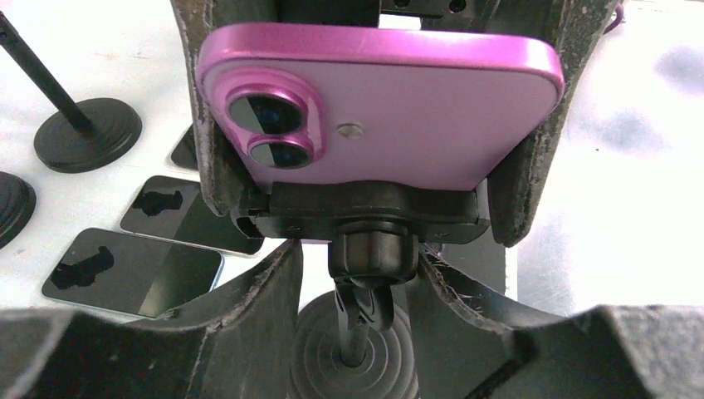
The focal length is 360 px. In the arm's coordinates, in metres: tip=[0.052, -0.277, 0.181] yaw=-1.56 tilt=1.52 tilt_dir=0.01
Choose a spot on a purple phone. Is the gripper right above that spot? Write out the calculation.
Purple phone: pixel (345, 104)
Spot straight below the gripper: (351, 347)
Error right in the image ≈ 0.001 m
Error up in the image ≈ -0.016 m, ignoring height (the point only appears above the landing spot because of the viewpoint)
Image right, in the arm's axes = (cos(yaw), sin(yaw)) = (cos(-1.56), sin(-1.56)) = (0.011, -1.000)
Image up, in the arm's axes = (-sin(yaw), cos(yaw)) = (1.000, 0.011)
Move = error right × image right + error up × image up = 0.001 × (0.011, -1.000) + (-0.016) × (1.000, 0.011) = (-0.016, -0.001) m
New position = tip + move = (0.052, -0.277) + (-0.016, -0.001) = (0.036, -0.278) m
Length of the move = √((-0.016)² + (-0.001)²) = 0.016 m
Lined up (within 0.02 m)? 0.016 < 0.02, so yes
